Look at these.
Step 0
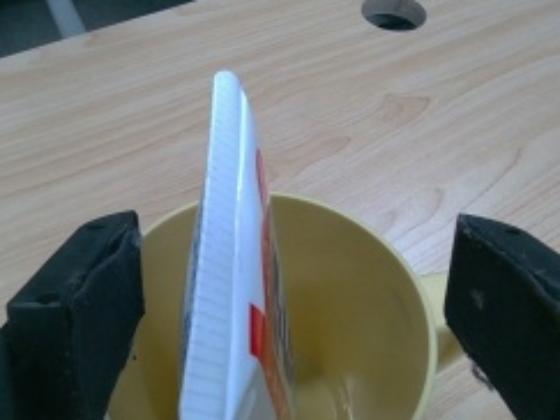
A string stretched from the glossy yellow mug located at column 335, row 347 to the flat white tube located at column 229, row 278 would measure 5.1 inches.
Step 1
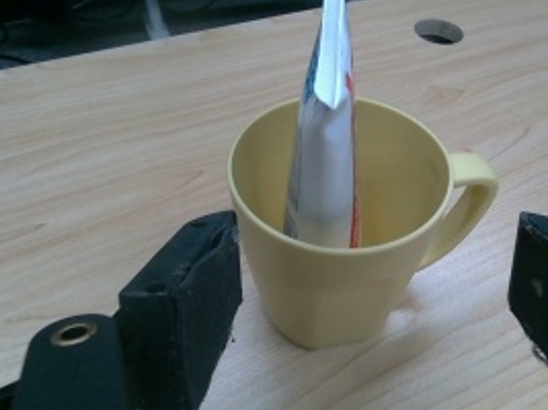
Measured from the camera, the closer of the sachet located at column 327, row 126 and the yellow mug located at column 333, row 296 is the sachet.
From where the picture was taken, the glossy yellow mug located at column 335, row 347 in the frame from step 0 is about 7.4 inches away.
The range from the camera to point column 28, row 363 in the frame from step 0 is 2.7 inches.
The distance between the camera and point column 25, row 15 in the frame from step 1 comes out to 64.7 inches.
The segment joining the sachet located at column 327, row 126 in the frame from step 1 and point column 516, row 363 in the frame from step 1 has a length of 7.3 inches.
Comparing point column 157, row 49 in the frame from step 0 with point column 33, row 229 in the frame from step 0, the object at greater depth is point column 157, row 49 in the frame from step 0.
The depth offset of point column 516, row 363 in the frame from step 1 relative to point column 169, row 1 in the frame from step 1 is -63.6 inches.
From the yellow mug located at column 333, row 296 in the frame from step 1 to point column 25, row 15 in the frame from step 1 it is 72.1 inches.
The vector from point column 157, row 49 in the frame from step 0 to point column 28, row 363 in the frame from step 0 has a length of 12.5 inches.
